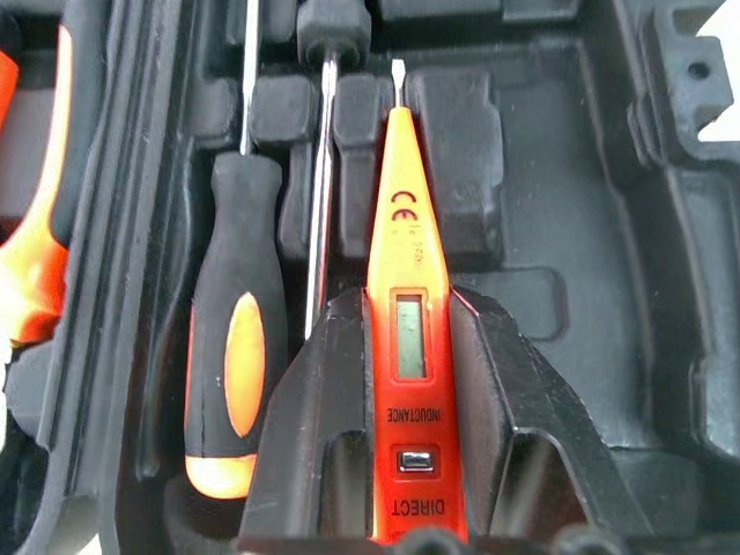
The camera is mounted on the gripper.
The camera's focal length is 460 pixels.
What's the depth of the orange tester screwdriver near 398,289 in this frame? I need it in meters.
I'd estimate 0.092 m.
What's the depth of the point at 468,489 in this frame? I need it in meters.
I'd estimate 0.075 m.
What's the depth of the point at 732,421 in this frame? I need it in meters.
I'd estimate 0.088 m.
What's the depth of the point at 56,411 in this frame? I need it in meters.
I'd estimate 0.105 m.
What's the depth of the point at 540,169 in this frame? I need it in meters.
I'd estimate 0.122 m.
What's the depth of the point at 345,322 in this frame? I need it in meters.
I'd estimate 0.083 m.
